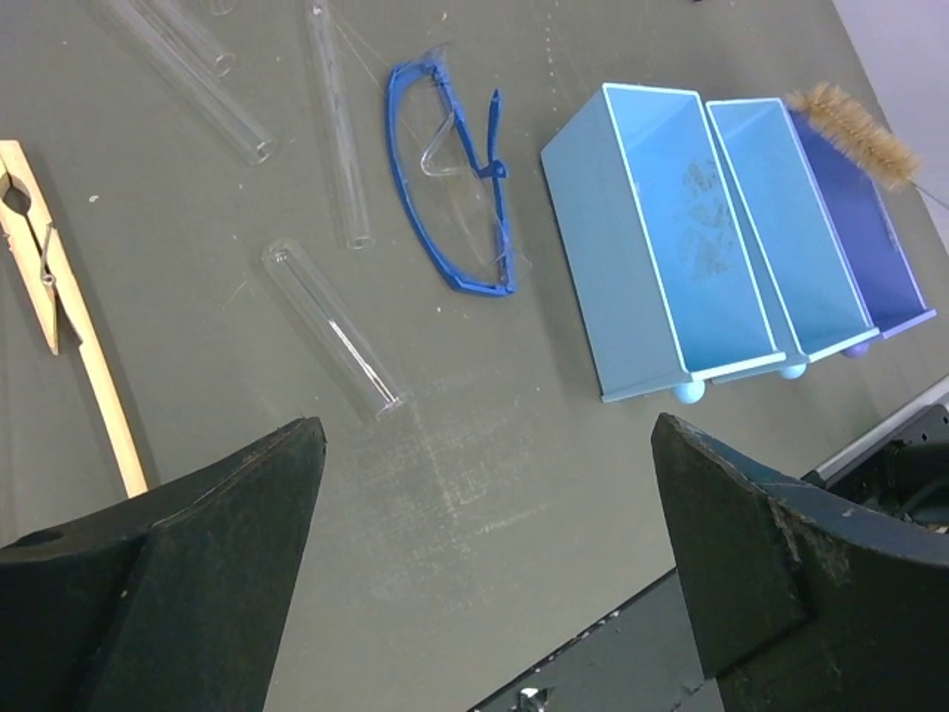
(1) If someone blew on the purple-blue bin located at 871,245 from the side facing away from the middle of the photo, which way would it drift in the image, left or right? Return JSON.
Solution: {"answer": "left"}
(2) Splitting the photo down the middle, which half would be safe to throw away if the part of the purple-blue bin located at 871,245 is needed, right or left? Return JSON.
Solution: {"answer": "left"}
